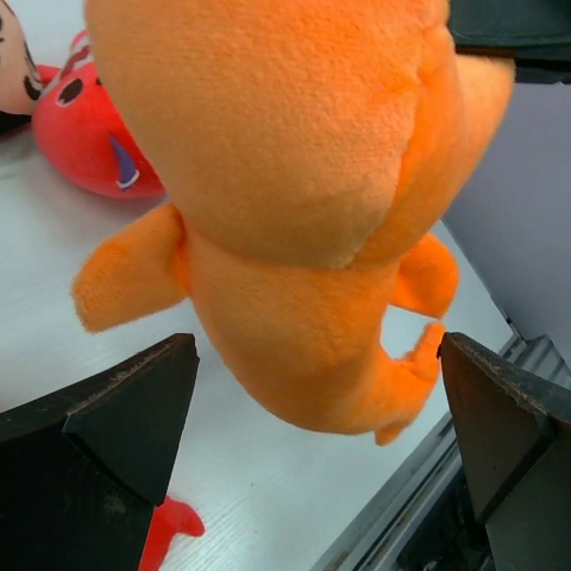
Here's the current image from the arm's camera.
<question>Looking at the image, is the red toy at (x=175, y=518) situated on the gripper's left or right?</question>
<answer>left</answer>
<question>Along the direction of approach, how far does the orange toy at (x=311, y=131) lie ahead of the tips?</question>
<answer>0.8 centimetres</answer>
<question>How far is the red toy at (x=175, y=518) from me, looking through this camera?</question>
<answer>29.6 centimetres</answer>
